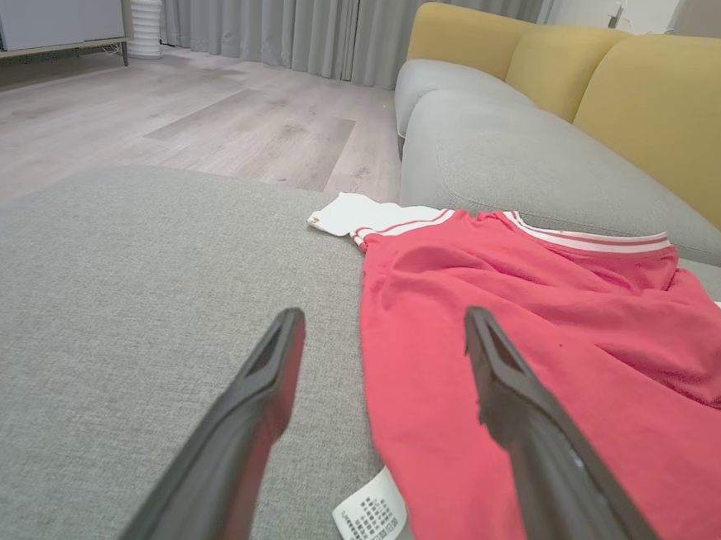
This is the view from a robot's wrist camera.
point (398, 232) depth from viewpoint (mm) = 359
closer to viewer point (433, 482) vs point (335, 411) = point (433, 482)
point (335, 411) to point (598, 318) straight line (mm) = 185
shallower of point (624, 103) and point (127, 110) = point (624, 103)
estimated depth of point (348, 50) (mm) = 3367
